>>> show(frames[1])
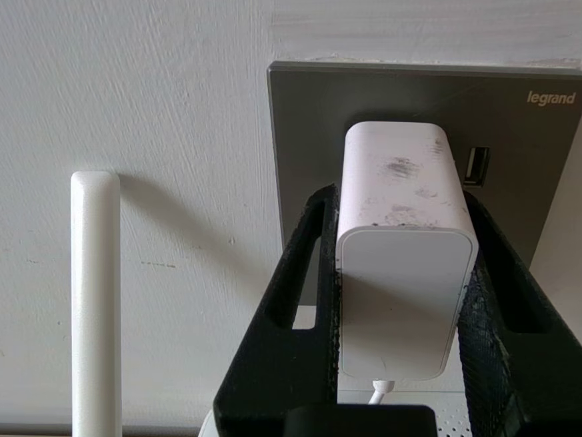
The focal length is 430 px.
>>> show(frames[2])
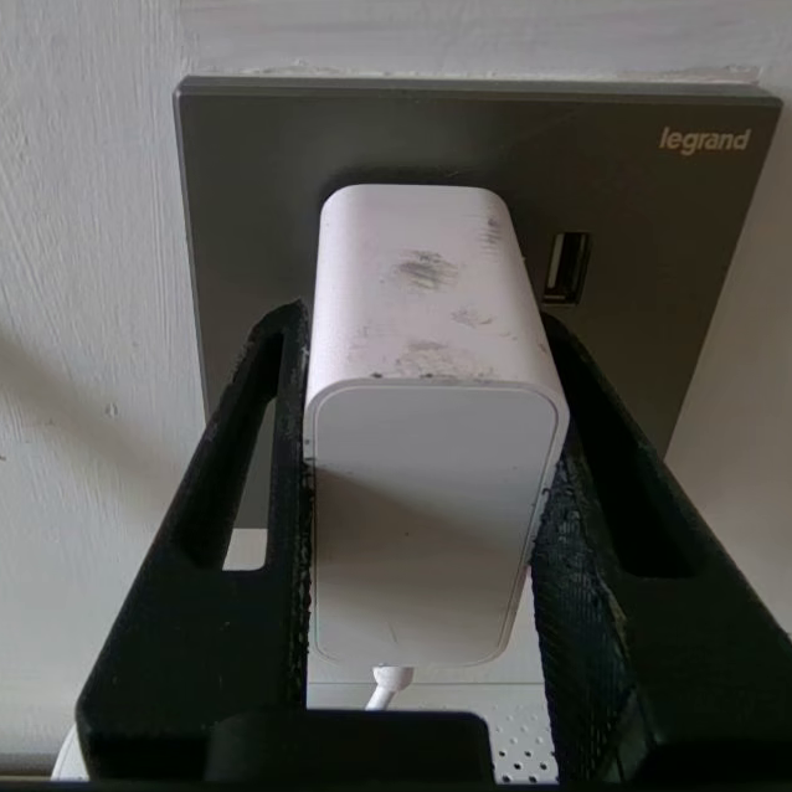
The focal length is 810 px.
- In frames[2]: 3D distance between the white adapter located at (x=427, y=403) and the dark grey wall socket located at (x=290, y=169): 0.05 meters
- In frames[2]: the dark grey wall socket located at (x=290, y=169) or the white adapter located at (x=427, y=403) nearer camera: the white adapter
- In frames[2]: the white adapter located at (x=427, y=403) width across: 0.03 meters
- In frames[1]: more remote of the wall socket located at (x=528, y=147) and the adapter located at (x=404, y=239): the wall socket
